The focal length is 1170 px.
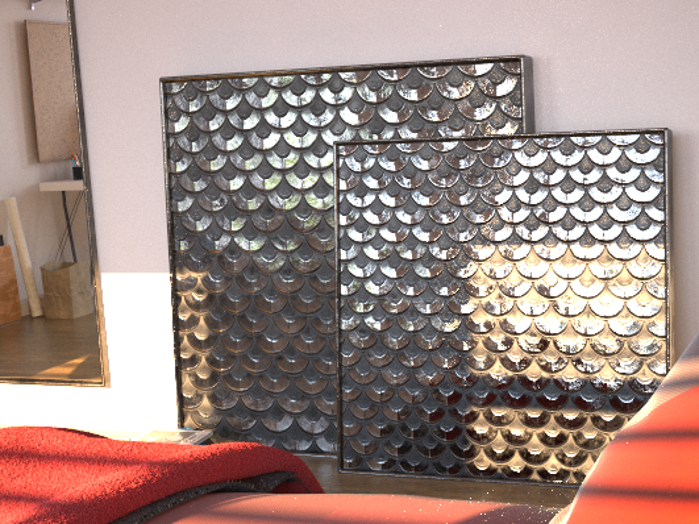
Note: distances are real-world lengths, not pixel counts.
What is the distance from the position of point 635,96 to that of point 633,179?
0.95ft

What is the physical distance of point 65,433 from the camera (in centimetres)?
210

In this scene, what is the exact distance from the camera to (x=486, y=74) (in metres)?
3.45

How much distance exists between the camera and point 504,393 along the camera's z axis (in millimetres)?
3403

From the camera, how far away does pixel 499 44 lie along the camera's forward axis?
3.50m

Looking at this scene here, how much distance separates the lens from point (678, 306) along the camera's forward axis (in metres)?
3.41

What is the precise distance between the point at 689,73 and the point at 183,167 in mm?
1663

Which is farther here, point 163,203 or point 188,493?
point 163,203

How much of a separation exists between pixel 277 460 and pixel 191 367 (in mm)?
1921

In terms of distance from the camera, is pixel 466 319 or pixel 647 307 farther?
pixel 466 319

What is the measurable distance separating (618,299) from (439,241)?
0.56m

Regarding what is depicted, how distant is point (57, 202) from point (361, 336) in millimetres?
1328

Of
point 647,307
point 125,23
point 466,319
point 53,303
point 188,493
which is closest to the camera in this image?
point 188,493

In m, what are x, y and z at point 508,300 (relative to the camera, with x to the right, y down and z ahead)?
(0.47, 0.11, 3.39)

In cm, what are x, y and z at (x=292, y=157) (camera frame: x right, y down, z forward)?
(-18, -33, 374)

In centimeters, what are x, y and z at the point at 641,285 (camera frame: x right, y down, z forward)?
(82, 7, 323)

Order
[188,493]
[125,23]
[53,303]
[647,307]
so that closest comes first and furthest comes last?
[188,493]
[647,307]
[125,23]
[53,303]

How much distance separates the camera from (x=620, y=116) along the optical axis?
11.1 feet

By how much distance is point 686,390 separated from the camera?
133 cm

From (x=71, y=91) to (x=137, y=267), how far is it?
2.14 ft

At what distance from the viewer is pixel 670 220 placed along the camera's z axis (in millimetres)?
3206

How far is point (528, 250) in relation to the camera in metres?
3.36

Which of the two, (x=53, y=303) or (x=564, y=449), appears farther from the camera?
(x=53, y=303)
